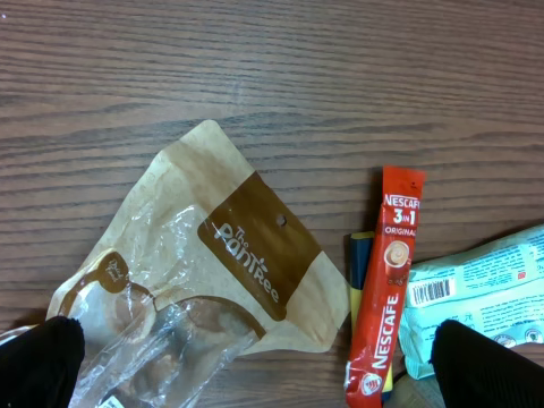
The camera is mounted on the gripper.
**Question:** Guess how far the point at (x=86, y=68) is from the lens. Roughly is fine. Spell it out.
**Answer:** Twenty-one centimetres.

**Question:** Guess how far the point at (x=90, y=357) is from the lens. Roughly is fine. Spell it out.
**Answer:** Twenty-one centimetres.

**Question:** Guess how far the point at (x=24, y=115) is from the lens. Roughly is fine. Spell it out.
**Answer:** Twenty-one centimetres.

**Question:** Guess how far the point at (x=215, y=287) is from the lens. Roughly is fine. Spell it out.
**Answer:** Twenty centimetres.

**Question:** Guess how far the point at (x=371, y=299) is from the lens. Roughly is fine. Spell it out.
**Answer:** Twenty-three centimetres.

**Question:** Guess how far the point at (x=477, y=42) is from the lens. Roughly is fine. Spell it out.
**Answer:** Twenty-five centimetres.

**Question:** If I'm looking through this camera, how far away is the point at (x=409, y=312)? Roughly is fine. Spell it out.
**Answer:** Twenty-five centimetres.

